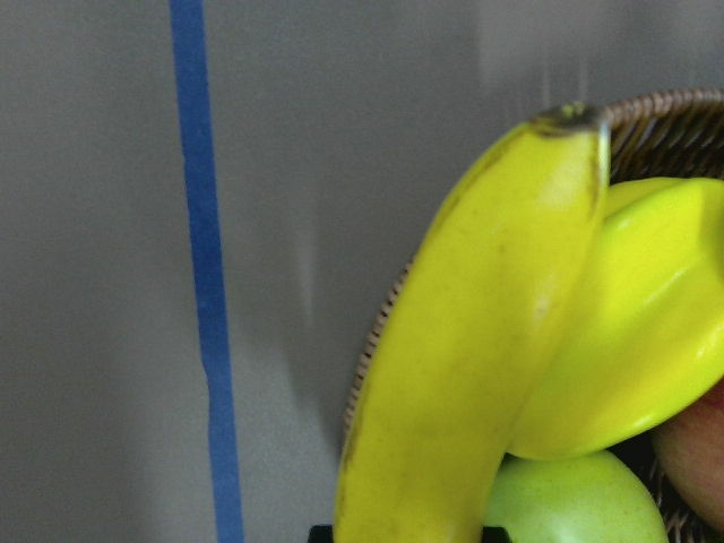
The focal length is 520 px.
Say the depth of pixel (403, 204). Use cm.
18.9

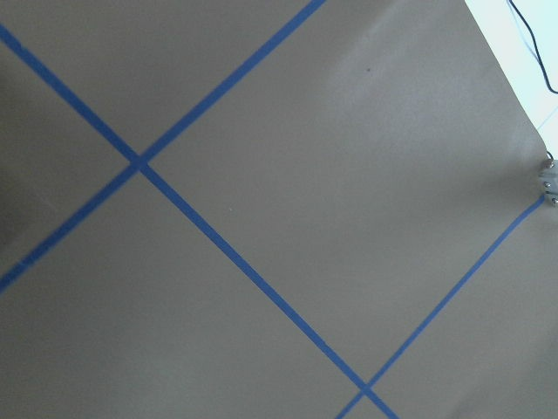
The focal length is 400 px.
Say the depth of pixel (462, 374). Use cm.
58.3

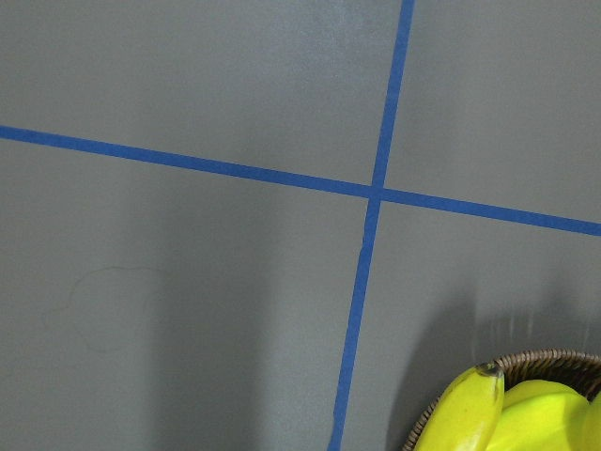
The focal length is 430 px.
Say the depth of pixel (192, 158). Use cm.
35.0

